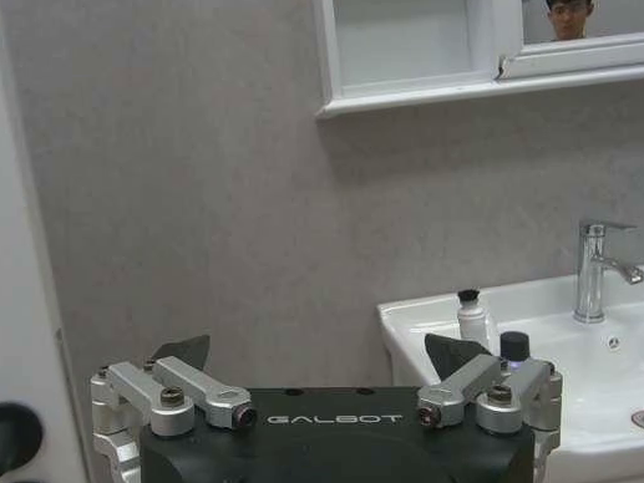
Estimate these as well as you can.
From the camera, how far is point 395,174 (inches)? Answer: 36.1
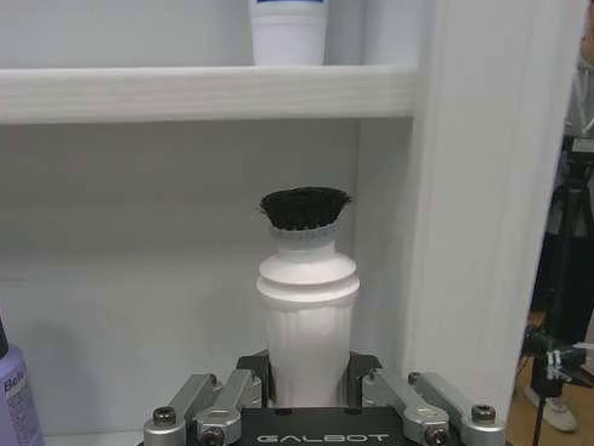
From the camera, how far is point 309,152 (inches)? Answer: 10.0
